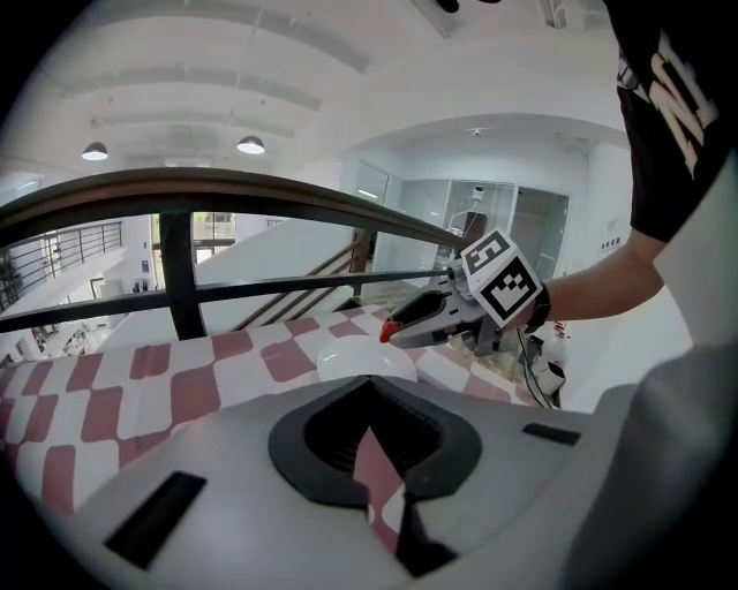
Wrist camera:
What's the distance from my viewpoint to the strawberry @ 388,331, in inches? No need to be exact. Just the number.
9
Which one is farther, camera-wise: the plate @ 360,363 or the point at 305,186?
point at 305,186
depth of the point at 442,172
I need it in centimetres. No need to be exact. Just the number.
298
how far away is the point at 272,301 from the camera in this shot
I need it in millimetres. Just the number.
1796
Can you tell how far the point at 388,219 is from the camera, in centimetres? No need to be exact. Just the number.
52
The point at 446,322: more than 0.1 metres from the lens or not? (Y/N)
Y
